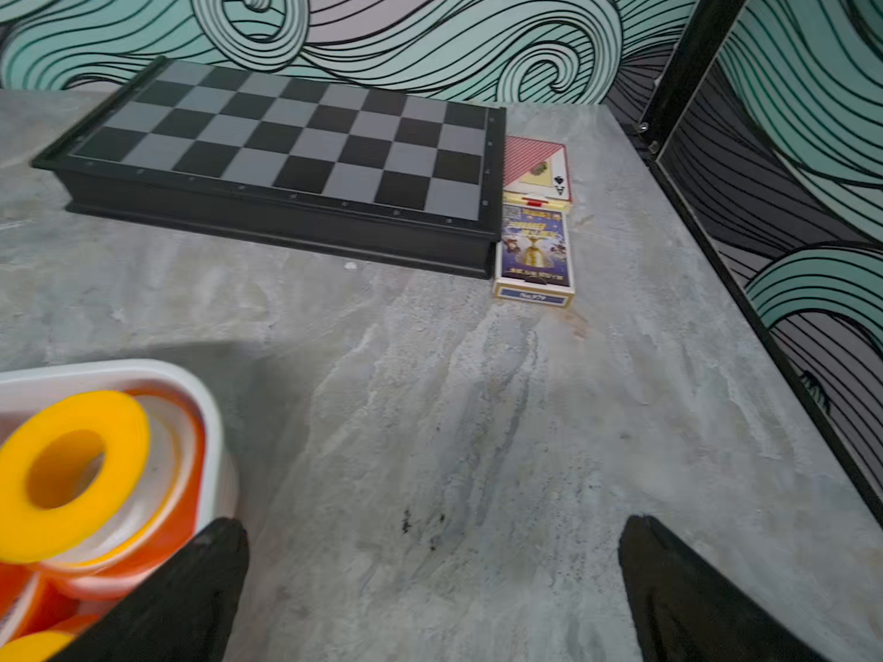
How should the jaws travel relative to themselves to get to the black chessboard seen at (293,143)?
[1] 117 millimeters right, 58 millimeters up and 300 millimeters forward
[2] 117 millimeters left, 58 millimeters down and 300 millimeters forward
[3] 117 millimeters left, 58 millimeters up and 300 millimeters forward
[4] 117 millimeters right, 58 millimeters down and 300 millimeters forward
=> [3]
What's the sideways correction so the jaws line up with the spool seen at (60,484)?
[1] 144 millimeters right
[2] 144 millimeters left
=> [2]
What is the forward (approach-axis) distance from the jaw tips to the spool seen at (60,484)?
[1] 86 millimeters
[2] 46 millimeters
=> [2]
